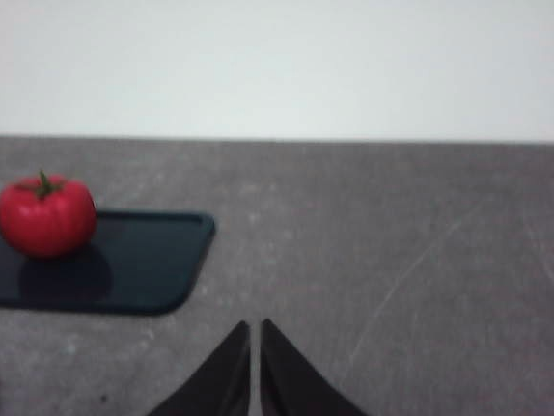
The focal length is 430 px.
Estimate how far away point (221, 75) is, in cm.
66.6
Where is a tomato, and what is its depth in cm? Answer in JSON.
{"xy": [46, 217], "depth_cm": 36.7}
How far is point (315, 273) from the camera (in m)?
0.38
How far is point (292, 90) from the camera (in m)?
0.67
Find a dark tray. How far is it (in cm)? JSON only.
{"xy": [141, 261], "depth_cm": 39.4}
